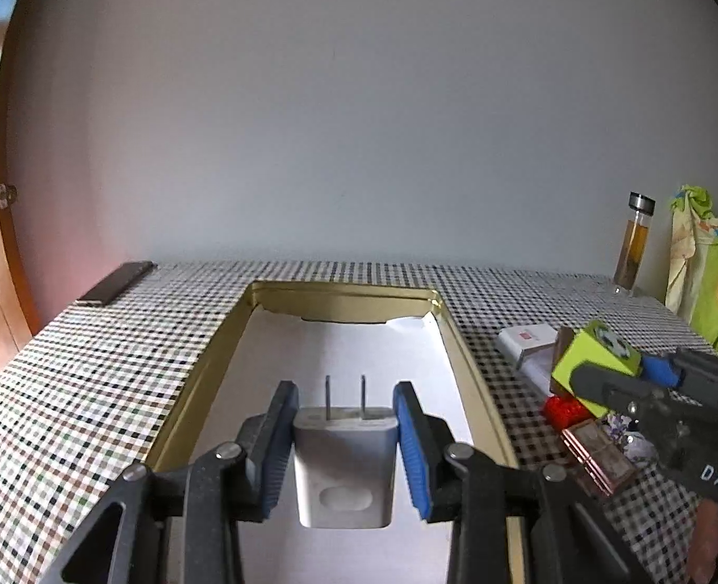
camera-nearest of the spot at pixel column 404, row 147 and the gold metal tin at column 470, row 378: the gold metal tin at column 470, row 378
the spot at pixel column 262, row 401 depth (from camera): 8.9in
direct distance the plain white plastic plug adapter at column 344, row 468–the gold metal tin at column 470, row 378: 5.9in
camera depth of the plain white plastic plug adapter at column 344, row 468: 3.7in
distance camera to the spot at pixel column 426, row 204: 20.4in
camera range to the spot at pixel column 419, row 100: 17.5in
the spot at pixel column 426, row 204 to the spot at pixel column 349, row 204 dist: 5.1in
